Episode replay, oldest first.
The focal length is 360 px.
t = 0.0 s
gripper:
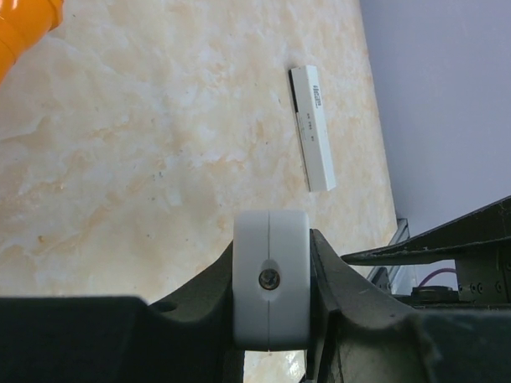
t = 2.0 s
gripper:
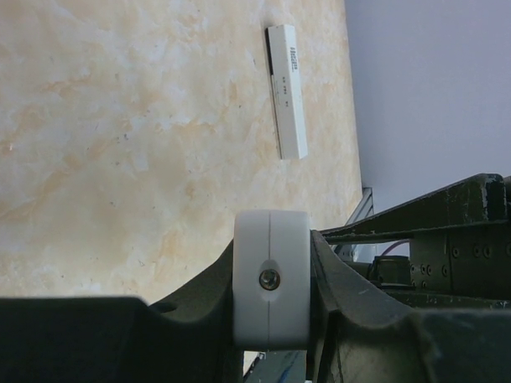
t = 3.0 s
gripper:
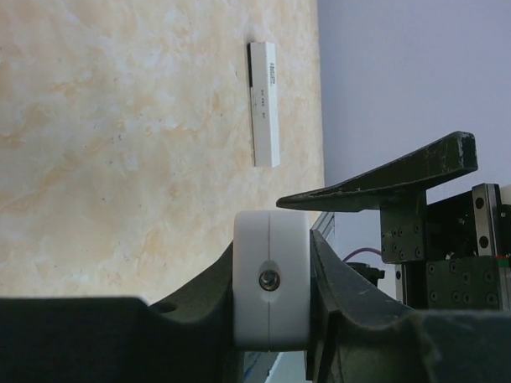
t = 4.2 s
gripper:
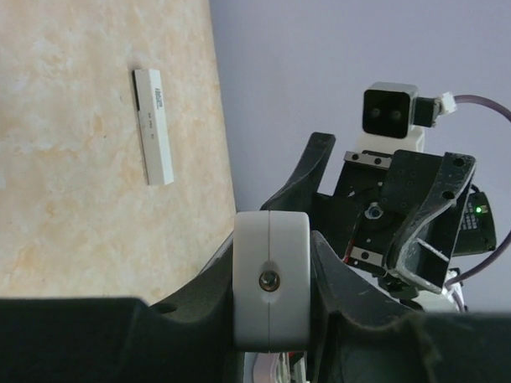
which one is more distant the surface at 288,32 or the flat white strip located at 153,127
surface at 288,32
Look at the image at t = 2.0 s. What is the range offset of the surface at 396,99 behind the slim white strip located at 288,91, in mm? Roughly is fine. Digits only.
320
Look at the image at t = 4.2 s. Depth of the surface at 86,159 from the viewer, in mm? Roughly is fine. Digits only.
388
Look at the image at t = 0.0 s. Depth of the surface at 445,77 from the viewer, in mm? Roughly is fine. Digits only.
683
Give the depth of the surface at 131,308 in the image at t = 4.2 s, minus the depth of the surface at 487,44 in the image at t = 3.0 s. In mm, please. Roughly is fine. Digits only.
-617
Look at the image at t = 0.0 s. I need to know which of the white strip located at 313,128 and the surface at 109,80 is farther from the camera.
white strip located at 313,128
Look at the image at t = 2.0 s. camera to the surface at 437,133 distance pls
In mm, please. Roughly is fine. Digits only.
717
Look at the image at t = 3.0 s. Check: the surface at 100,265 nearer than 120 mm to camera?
nope
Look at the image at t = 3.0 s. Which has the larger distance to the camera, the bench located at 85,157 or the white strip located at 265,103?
white strip
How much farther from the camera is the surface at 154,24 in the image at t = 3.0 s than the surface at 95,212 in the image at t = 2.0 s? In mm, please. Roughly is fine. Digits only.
58
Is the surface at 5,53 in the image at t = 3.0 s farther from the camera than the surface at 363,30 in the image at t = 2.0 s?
nope
